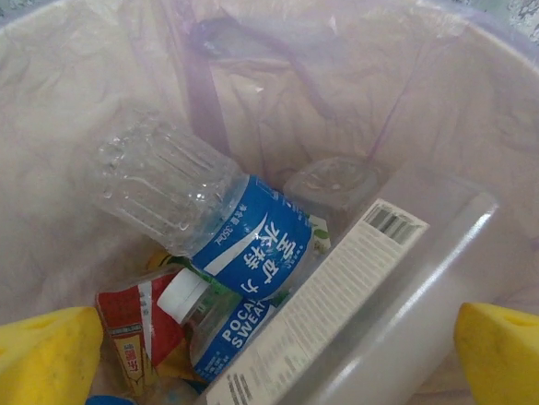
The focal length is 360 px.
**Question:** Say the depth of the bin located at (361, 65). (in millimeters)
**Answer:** 198 millimetres

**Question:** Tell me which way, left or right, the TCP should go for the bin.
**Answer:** right

